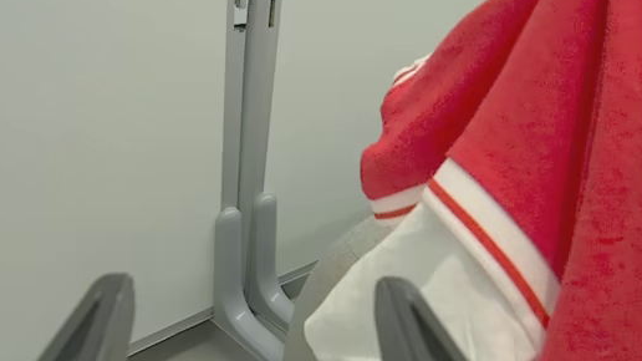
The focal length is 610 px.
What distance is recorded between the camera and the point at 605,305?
7.33 inches

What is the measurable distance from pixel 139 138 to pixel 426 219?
508 millimetres

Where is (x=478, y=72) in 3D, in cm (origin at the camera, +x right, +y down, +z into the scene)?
(5.8, -3.9, 24.1)

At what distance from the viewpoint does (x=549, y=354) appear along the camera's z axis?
19.4 centimetres

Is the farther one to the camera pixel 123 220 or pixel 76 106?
pixel 123 220

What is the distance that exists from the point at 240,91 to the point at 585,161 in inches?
23.99

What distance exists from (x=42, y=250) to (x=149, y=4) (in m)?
0.28

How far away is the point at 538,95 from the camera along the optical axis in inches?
7.98

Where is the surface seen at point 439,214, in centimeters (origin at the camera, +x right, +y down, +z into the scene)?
(4.2, 1.2, 22.0)

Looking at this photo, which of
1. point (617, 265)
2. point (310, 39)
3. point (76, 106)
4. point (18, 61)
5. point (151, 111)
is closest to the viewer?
point (617, 265)

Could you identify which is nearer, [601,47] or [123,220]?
[601,47]

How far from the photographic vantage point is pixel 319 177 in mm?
941

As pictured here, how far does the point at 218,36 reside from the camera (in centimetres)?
71.3

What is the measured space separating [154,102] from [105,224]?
0.493ft

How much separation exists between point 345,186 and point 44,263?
1.663ft

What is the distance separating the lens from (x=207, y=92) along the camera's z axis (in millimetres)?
724

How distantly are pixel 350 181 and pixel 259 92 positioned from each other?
0.27 metres

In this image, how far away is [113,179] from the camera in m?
0.66

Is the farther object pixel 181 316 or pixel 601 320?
pixel 181 316

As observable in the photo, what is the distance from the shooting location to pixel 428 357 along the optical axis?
0.286 feet

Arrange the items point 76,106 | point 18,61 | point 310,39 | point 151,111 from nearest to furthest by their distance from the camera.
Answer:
point 18,61 → point 76,106 → point 151,111 → point 310,39

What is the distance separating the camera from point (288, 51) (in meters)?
0.80

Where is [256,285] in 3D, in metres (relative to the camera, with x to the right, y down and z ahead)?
(-0.092, 0.156, 0.891)
